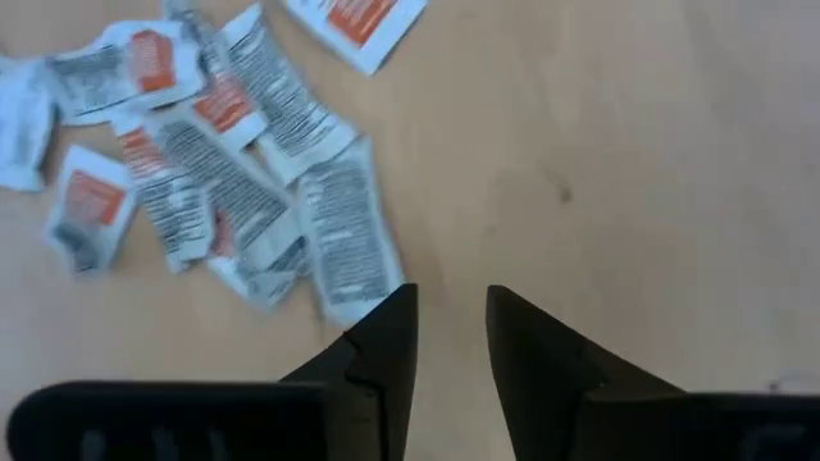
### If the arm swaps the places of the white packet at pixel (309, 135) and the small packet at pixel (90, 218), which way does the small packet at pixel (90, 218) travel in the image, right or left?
right

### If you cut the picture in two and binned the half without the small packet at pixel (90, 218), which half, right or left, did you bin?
right

